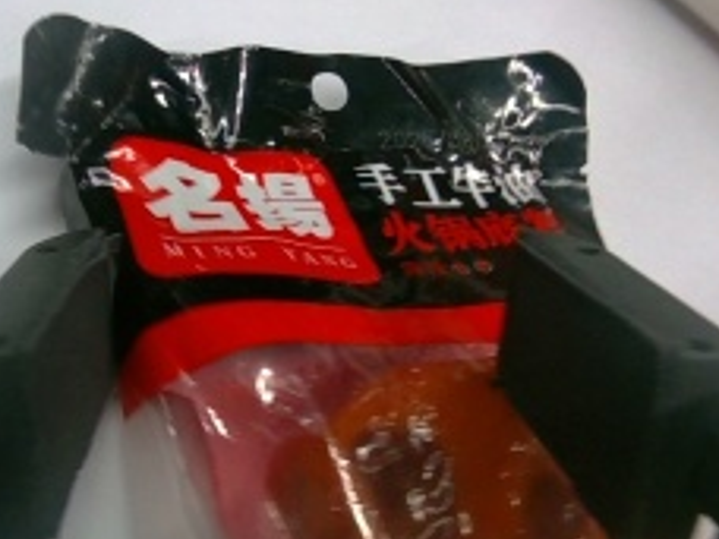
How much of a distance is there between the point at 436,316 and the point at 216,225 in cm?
3.9

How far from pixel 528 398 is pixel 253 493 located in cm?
3.9

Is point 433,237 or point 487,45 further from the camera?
point 487,45

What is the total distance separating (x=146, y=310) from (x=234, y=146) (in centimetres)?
4.2

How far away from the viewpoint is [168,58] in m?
0.119

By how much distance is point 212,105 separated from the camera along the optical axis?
4.78 inches

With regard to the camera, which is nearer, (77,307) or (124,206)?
(77,307)

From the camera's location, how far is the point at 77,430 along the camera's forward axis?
0.075m

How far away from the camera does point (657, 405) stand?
0.070 metres

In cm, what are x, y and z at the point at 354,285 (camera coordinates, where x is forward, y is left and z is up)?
(11.3, 0.1, -0.3)

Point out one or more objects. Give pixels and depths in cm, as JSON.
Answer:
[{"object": "red-and-black sauce packet", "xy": [354, 455], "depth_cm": 9.2}]

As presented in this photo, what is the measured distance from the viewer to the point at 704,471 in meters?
0.073

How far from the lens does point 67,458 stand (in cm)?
7.2

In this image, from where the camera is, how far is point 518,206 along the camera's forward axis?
14.4 centimetres

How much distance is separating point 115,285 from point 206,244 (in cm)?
2.0

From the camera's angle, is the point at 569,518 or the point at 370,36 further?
the point at 370,36

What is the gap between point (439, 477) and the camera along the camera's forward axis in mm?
94

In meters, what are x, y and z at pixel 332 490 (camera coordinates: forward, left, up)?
(0.089, 0.004, -0.029)
